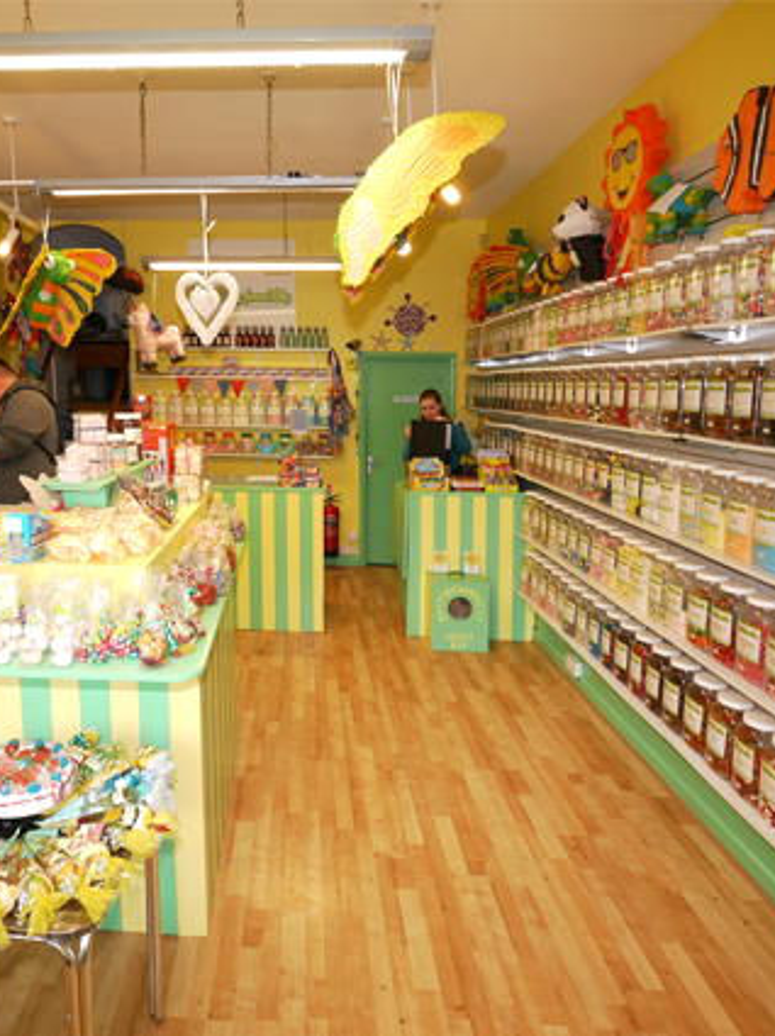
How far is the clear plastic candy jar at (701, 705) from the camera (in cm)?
313.7
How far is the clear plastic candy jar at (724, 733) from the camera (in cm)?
295.3
